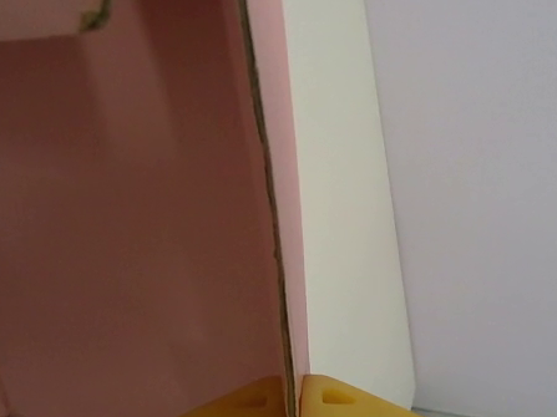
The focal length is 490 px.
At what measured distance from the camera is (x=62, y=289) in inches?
5.31

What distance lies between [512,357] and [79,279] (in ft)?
1.705

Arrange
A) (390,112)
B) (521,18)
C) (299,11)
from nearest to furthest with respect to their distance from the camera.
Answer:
(299,11) → (521,18) → (390,112)

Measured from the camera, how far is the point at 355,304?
0.425m

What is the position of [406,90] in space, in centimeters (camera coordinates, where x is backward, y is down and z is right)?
(-47.2, -11.5, 12.5)

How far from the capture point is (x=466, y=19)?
42.2 cm

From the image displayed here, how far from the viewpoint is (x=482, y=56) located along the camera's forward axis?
0.427 m

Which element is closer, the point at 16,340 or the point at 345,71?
the point at 16,340

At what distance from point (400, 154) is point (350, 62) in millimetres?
120

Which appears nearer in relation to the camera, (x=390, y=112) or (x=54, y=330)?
(x=54, y=330)

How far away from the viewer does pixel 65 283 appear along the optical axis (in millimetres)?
134

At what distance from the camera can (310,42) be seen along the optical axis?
1.164 ft

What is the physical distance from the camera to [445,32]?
0.435 metres

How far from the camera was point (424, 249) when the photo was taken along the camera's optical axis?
0.525m

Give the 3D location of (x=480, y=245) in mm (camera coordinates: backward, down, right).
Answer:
(-491, 38, 207)

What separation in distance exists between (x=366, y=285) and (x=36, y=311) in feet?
1.143

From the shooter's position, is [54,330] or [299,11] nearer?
[54,330]

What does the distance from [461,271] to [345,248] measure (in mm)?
177

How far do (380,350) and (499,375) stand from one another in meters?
0.166

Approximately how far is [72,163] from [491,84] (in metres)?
0.406

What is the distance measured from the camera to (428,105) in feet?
1.532

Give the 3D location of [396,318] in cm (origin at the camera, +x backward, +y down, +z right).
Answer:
(-53.2, 12.1, 13.1)

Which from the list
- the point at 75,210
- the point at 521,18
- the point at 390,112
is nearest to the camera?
the point at 75,210
